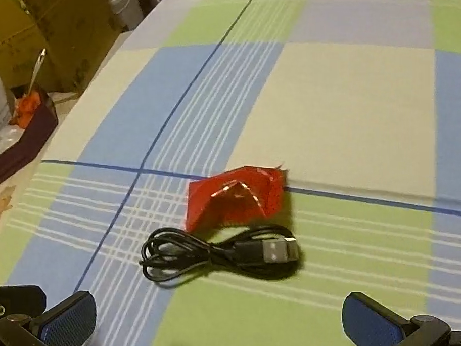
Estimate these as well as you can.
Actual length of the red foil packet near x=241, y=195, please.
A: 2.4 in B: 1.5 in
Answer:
A
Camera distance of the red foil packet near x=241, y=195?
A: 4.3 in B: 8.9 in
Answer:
B
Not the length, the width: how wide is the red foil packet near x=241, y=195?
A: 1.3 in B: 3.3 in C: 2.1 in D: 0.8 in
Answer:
A
